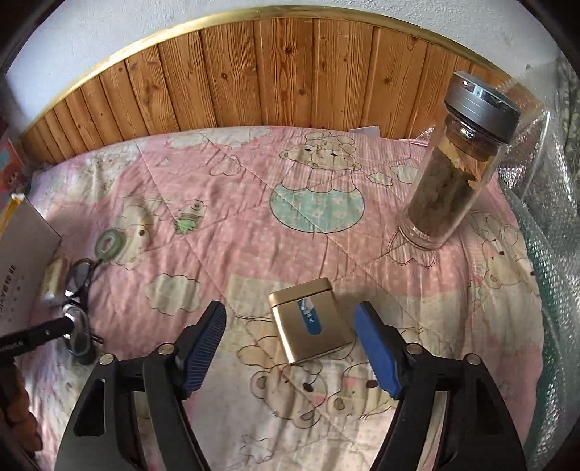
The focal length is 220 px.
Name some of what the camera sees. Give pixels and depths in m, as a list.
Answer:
- gold tin (308, 321): 0.140 m
- pink quilt (232, 225): 0.241 m

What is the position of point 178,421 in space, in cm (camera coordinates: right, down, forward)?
(-3.0, 4.7, 4.0)

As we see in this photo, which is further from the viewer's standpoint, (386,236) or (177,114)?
(177,114)

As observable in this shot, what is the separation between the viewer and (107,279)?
203 mm

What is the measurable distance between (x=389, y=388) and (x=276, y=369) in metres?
0.12

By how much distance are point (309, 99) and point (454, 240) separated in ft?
1.03

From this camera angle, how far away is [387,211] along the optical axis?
24.9 centimetres

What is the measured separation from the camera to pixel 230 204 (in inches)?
10.20

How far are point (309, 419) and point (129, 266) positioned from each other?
246mm

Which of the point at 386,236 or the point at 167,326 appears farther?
the point at 386,236

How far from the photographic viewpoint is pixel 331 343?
0.432ft

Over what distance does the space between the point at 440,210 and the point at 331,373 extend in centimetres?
18.4

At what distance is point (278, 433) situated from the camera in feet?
0.42

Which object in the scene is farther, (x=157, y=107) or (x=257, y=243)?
(x=157, y=107)

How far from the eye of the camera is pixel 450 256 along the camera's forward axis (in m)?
0.21

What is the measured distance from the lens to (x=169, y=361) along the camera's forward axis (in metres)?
0.07

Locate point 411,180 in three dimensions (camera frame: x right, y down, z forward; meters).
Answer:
(0.176, -0.094, 0.280)

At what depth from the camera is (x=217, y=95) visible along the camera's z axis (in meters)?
0.32
